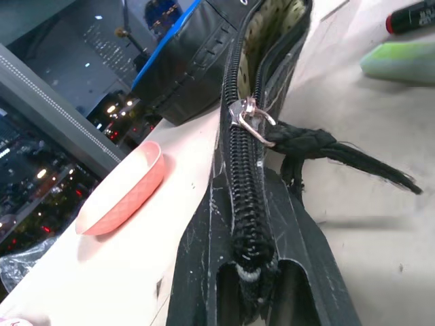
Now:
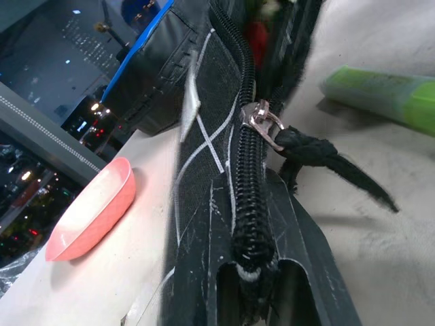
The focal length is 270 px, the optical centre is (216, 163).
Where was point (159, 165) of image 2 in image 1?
[187, 148]
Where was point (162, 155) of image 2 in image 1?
[189, 141]
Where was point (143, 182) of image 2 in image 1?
[171, 165]
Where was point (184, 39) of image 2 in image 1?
[217, 28]
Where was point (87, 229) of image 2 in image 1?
[118, 204]
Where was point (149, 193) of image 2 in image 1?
[178, 173]
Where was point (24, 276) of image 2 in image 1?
[47, 257]
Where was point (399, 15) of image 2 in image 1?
out of view
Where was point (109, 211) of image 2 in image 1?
[140, 188]
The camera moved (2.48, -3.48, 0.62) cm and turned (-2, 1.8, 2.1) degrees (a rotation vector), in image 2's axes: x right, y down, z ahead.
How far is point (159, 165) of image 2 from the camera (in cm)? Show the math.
Match in image 1: (187, 148)
Lens distortion: small
Without the rotation = (187, 148) rotated by (2, -1.8, -2.1) degrees = (178, 140)
Shift in y = 140 − 165 = -25 px
Pixels from centre = 140 − 163 = -23 px
Depth = (focal length × move down − pixels from centre × move ahead) ÷ shift = (270 × (-3.48) − (-23) × 0.62) ÷ (-25) = (-939.6 − (-14.26)) ÷ (-25) = -925.34 ÷ (-25) = 37.0 cm
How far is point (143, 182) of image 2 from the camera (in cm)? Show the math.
Match in image 1: (171, 165)
Lens distortion: small
Without the rotation = (171, 165) rotated by (2, -1.8, -2.1) degrees = (162, 157)
Shift in y = 157 − 182 = -25 px
Pixels from centre = 157 − 163 = -6 px
Depth = (focal length × move down − pixels from centre × move ahead) ÷ shift = (270 × (-3.48) − (-6) × 0.62) ÷ (-25) = (-939.6 − (-3.72)) ÷ (-25) = -935.88 ÷ (-25) = 37.4 cm
